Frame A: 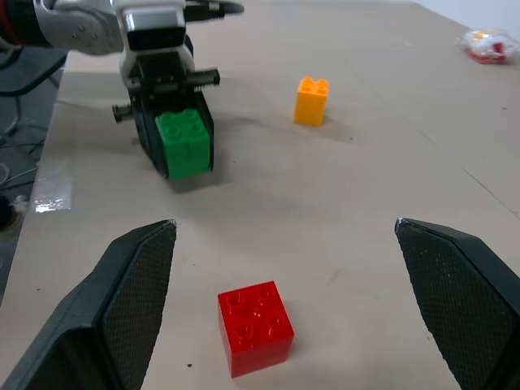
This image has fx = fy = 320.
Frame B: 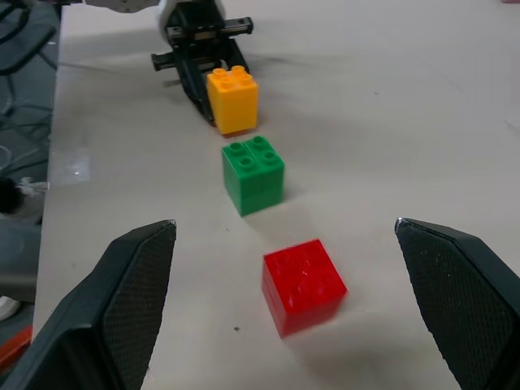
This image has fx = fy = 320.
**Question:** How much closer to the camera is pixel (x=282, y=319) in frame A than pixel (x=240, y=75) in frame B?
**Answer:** 88 mm

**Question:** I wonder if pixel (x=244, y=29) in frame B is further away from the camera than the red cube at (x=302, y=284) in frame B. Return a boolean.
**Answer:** true

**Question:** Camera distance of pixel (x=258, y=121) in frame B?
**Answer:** approx. 276 mm

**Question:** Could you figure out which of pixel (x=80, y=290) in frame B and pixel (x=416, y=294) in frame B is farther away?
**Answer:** pixel (x=416, y=294) in frame B

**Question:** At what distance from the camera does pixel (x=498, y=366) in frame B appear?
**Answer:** approx. 61 mm

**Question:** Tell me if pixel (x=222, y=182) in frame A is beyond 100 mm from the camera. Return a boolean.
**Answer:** true

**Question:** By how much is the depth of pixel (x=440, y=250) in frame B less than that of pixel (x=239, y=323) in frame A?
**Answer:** 69 mm

